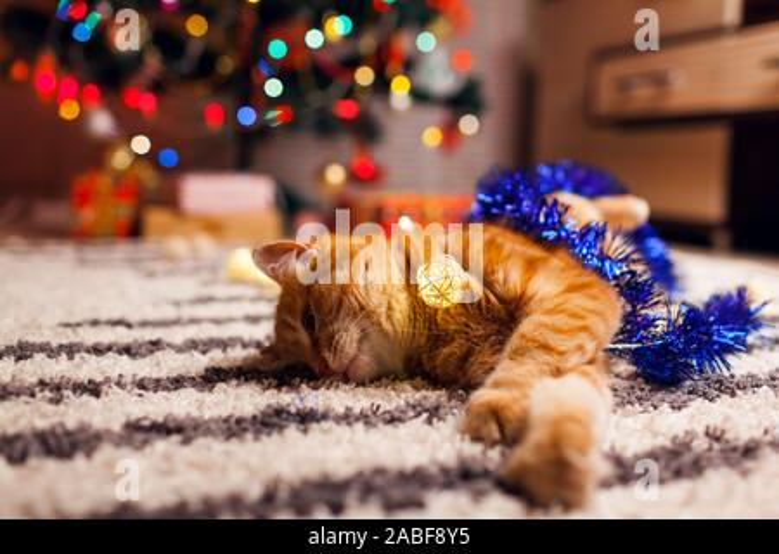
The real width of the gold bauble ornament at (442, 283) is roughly 0.04 metres.
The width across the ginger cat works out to 0.16 metres.
